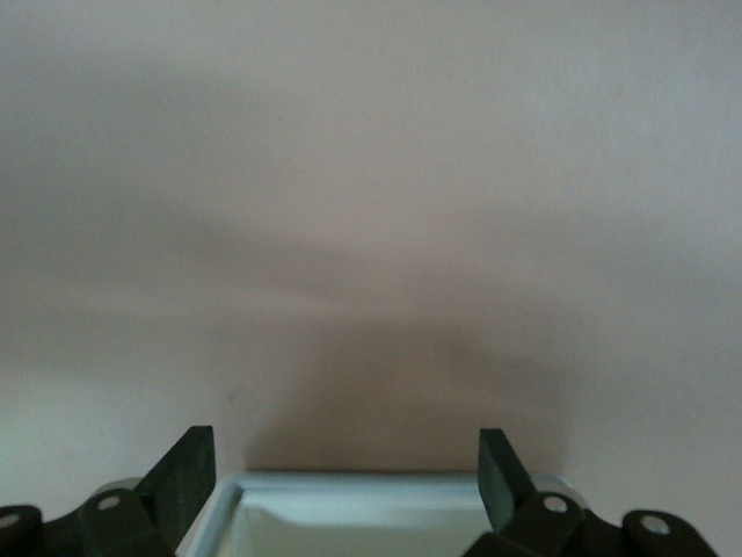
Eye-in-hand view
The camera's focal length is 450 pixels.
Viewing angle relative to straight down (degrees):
22°
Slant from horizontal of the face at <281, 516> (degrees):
17°
